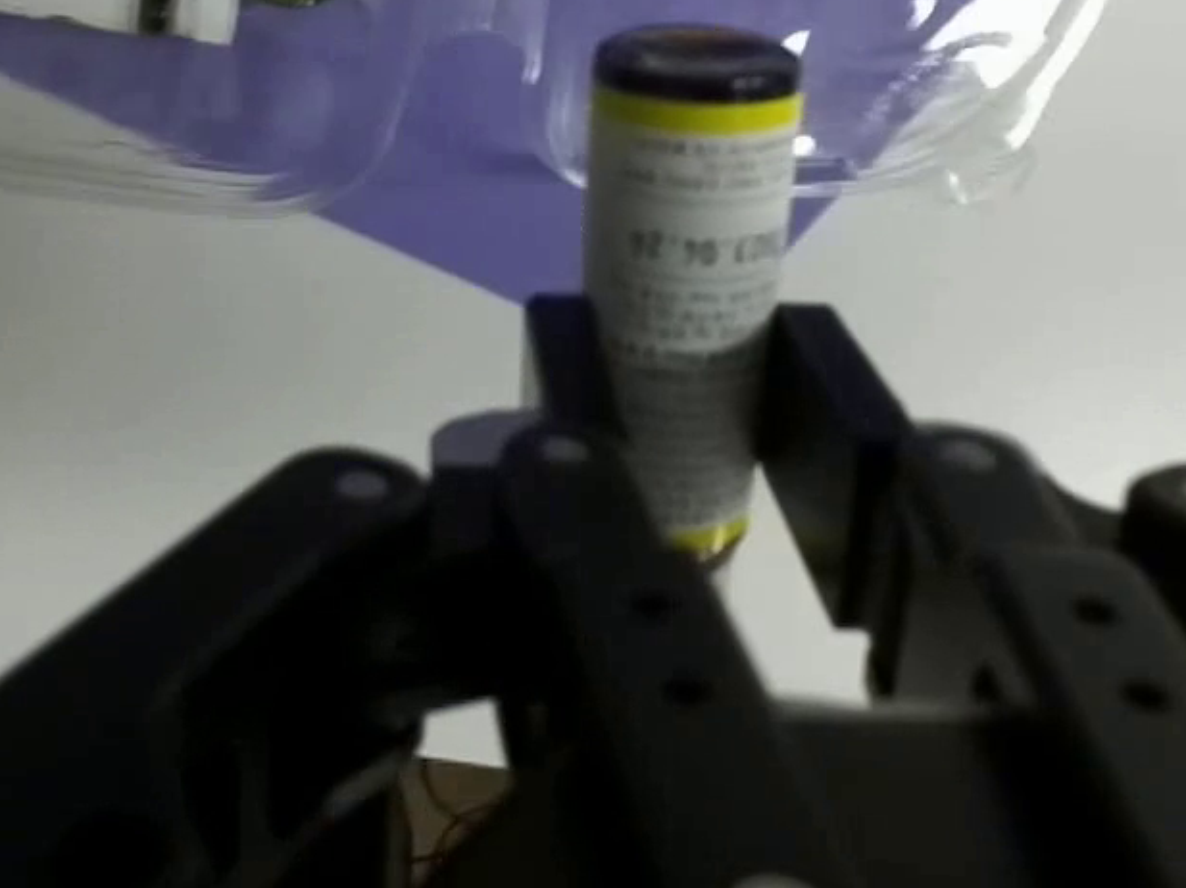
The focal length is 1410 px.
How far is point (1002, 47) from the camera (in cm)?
35.6
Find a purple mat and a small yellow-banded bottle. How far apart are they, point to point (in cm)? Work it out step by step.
Purple mat: at (456, 214), depth ≈ 39.1 cm
Small yellow-banded bottle: at (694, 214), depth ≈ 15.4 cm
Difference across the image ≈ 2.3 cm
Depth difference = 39.1 - 15.4 = 23.7 cm
Total distance = sqrt(difference across the image^2 + depth difference^2) = sqrt(2.3^2 + 23.7^2) = 23.8 cm
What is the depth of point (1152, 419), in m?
0.44
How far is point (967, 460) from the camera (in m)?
0.13
